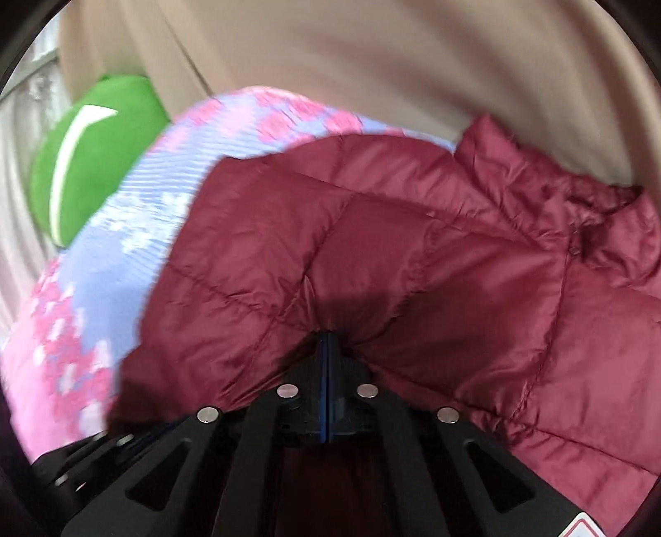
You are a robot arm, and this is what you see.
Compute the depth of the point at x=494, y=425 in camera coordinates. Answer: 3.5 in
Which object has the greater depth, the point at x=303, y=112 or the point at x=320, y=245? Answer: the point at x=303, y=112
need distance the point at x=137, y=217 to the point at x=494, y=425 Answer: 14.3 in
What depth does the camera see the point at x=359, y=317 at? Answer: 4.7 in
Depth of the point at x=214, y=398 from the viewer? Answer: 4.5 in
